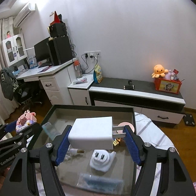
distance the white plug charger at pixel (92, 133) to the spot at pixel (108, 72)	49.4 inches
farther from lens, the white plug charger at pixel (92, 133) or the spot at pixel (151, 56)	The spot at pixel (151, 56)
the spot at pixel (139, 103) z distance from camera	37.3 inches
